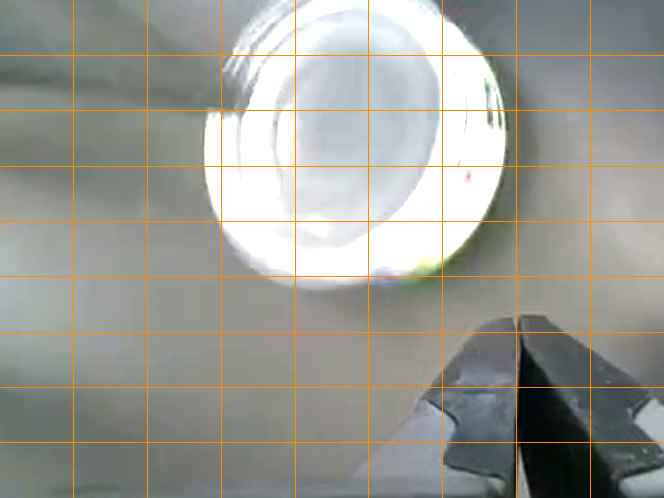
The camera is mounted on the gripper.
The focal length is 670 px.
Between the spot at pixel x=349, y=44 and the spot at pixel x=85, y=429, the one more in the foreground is the spot at pixel x=349, y=44.
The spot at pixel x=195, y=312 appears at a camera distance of 26.0cm.
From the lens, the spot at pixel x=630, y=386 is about 7.3cm away.
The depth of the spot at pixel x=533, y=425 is 8.3cm.
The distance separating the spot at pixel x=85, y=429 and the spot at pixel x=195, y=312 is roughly 7.5cm.
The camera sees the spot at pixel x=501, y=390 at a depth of 7.5cm.
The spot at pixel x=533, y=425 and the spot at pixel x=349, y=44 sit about 13.0cm from each other.
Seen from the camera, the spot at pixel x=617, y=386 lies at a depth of 7.3cm.
